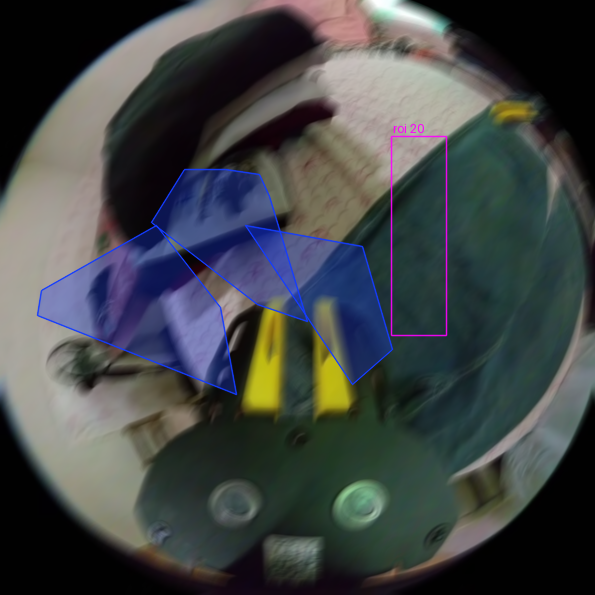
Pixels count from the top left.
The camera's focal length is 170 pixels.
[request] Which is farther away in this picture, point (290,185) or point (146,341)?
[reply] Point (146,341) is further away.
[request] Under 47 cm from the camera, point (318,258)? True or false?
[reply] True
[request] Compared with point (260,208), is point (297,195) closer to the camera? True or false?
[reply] False
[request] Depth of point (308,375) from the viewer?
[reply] Close to 24.2 cm.
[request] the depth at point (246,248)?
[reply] Roughly 31.5 cm.
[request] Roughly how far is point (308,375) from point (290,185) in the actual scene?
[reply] The distance is about 33.8 cm.
